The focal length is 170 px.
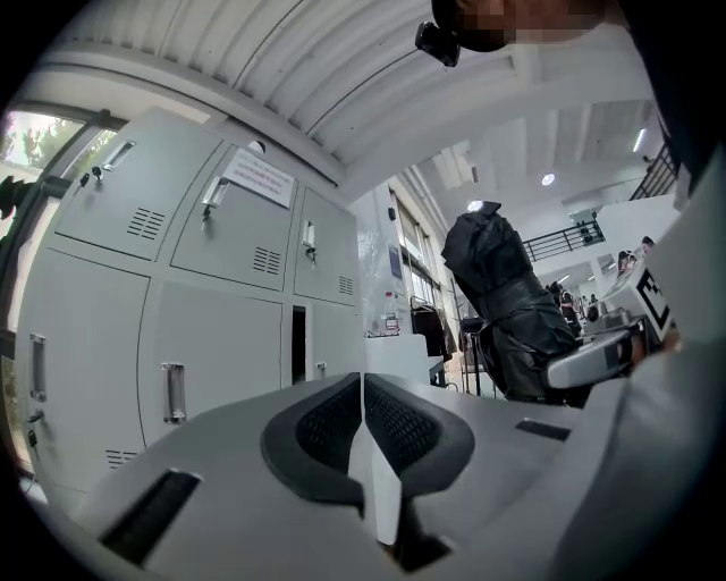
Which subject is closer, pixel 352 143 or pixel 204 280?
pixel 204 280

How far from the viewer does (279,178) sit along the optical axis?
1.564 feet

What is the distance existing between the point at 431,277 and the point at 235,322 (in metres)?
5.202

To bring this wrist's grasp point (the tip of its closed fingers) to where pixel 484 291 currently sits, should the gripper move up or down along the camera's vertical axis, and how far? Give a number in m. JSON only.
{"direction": "up", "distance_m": 0.052}

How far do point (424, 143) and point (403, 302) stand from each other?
167.1 centimetres

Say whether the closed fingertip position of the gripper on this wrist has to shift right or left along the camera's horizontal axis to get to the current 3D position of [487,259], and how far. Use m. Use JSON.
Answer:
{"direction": "right", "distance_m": 0.107}

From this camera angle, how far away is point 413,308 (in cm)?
225.7

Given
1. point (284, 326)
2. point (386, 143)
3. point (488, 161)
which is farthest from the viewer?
point (488, 161)

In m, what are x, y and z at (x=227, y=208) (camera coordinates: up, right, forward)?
(0.203, -0.334, 0.334)

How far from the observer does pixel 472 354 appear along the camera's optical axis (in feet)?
6.562

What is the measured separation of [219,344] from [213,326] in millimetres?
38

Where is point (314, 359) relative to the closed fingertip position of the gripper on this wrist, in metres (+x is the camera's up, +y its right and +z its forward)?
(-0.109, -0.120, 0.267)

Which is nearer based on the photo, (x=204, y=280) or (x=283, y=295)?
(x=204, y=280)

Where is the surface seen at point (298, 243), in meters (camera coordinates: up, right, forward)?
(0.143, -0.194, 0.494)

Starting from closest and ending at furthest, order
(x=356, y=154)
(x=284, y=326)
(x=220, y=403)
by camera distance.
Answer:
(x=220, y=403)
(x=284, y=326)
(x=356, y=154)

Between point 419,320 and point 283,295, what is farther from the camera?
point 419,320

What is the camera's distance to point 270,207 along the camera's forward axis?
436 mm

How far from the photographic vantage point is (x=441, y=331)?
2142 mm

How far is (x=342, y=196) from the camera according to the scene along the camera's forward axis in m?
1.579

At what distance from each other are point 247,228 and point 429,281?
4946 millimetres

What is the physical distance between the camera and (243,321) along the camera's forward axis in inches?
12.68

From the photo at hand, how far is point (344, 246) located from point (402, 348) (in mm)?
502

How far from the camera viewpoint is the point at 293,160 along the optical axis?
45.26 inches

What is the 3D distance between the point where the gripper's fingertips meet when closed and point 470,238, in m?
0.148

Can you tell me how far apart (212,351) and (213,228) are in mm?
266

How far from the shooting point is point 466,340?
6.504 feet

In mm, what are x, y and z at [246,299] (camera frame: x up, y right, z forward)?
(-20, -259, 340)
